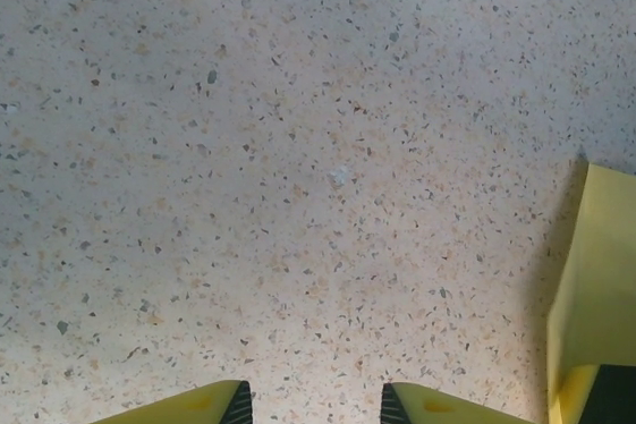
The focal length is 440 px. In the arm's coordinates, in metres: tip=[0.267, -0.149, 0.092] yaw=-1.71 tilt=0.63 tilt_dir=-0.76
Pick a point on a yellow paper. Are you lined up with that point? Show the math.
Yellow paper: pixel (611, 314)
Going straight down, the gripper lands at: (233, 335)
Error right in the image ≈ 0.209 m
Error up in the image ≈ -0.002 m
Image right, in the arm's axes = (cos(yaw), sin(yaw)) = (cos(-1.71), sin(-1.71)) = (-0.139, -0.990)
Image up, in the arm's axes = (-sin(yaw), cos(yaw)) = (0.990, -0.139)
Move = error right × image right + error up × image up = 0.209 × (-0.139, -0.990) + (-0.002) × (0.990, -0.139) = (-0.031, -0.207) m
Target = tip + move = (0.267, -0.149) + (-0.031, -0.207) = (0.236, -0.356) m
Distance to move = √((-0.031)² + (-0.207)²) = 0.209 m
Lined up (within 0.02 m)? 0.209 ≥ 0.02, so no
